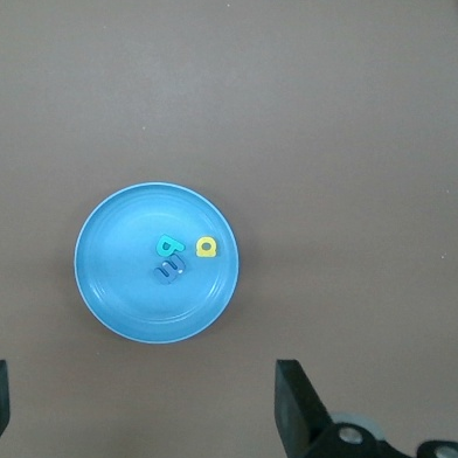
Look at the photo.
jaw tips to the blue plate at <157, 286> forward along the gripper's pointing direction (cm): 39.6
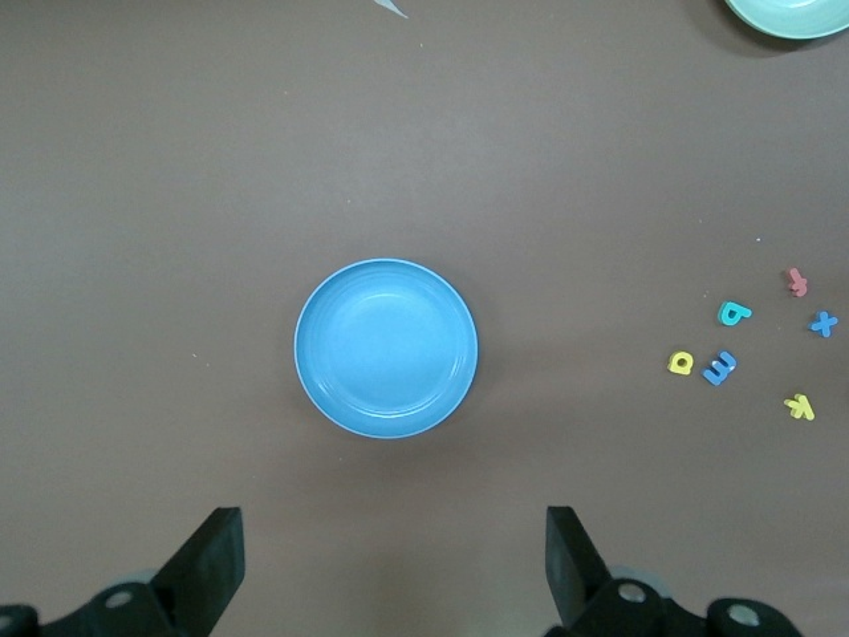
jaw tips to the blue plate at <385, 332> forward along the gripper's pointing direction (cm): 40.9
